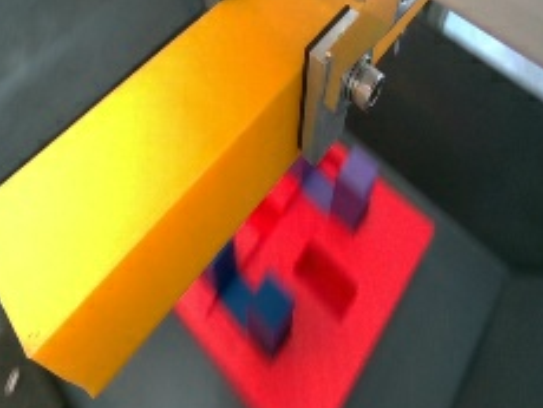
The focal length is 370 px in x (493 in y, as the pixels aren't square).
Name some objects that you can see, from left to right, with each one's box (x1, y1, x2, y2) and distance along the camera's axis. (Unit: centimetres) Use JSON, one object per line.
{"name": "blue block", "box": [205, 241, 238, 295], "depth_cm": 34.8}
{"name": "blue block", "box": [248, 274, 295, 356], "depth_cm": 30.4}
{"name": "purple block", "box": [331, 149, 378, 231], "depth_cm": 36.7}

